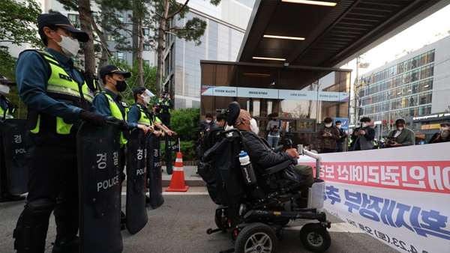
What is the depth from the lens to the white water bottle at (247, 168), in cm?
206.1
